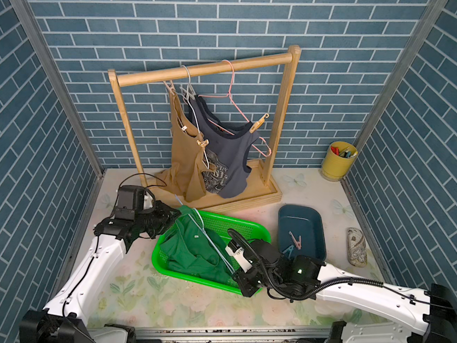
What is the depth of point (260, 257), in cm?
56.4
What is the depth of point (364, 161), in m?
1.13
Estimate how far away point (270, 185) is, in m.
1.15
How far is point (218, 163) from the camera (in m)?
0.99
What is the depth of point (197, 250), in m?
0.89
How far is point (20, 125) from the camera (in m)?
0.76
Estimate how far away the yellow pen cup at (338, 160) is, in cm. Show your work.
Edges: (325, 154), (350, 166)
Physical size ≈ 12.7 cm
Size in pixels = √((350 − 325)² + (166 − 154)²) = 28 px
Focal length ≈ 260 px
Distance = focal length × physical size ÷ size in pixels = 260 × 12.7 ÷ 28 = 117.9 cm
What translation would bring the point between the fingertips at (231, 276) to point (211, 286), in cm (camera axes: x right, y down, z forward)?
-6.0, 3.8, 1.8
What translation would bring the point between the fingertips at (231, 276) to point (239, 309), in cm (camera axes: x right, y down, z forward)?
3.2, 13.2, 6.9
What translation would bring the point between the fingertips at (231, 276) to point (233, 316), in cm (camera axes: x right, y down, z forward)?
1.1, 14.6, 5.6
